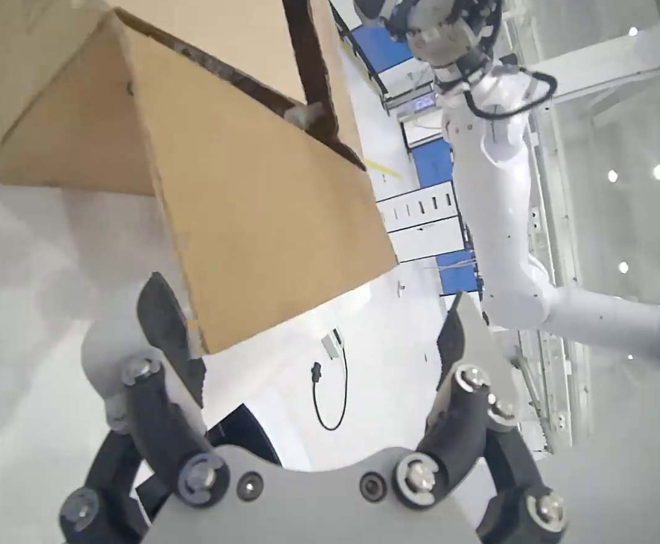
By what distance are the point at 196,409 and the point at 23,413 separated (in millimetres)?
175

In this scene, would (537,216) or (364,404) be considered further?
(537,216)

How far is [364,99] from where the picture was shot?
405.0 cm

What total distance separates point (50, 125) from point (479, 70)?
39.4cm

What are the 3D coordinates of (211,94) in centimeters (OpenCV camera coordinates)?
(-5.4, -8.1, 13.0)

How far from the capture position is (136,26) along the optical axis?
98 millimetres

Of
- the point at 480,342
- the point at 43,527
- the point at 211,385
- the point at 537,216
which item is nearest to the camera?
the point at 480,342

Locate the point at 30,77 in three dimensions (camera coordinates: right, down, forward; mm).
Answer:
(-129, -85, 111)

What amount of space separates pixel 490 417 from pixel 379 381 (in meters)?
2.910

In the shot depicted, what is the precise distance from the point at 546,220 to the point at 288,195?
761.5 centimetres

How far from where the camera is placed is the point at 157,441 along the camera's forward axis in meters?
0.060

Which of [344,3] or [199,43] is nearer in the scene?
[199,43]

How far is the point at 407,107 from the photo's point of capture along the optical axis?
558.7 cm

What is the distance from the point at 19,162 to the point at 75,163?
1.12 inches

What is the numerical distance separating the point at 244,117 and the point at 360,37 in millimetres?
4549

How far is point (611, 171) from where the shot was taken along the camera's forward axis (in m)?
5.368

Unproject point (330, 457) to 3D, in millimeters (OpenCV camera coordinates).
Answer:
(2, 1247, 1909)

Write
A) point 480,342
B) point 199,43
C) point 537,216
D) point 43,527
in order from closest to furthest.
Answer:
point 480,342 → point 199,43 → point 43,527 → point 537,216

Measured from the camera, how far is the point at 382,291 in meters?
3.320

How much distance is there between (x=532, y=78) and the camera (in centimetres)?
35.4

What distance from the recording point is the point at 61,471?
0.537ft

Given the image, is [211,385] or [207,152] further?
[211,385]

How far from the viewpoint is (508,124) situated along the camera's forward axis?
38.6 centimetres
